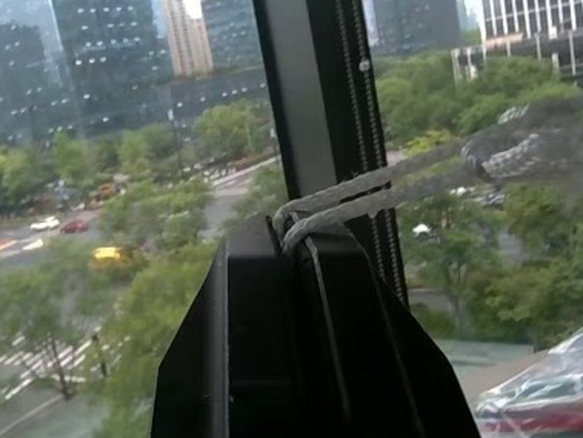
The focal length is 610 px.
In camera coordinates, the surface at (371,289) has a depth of 0.075 meters.
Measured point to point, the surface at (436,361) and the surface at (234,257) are 0.027 meters apart.
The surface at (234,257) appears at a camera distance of 0.080 meters.
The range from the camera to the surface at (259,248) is 0.083 meters.
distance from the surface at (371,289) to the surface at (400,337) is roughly 0.007 meters
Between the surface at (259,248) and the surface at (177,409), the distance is 0.026 meters.
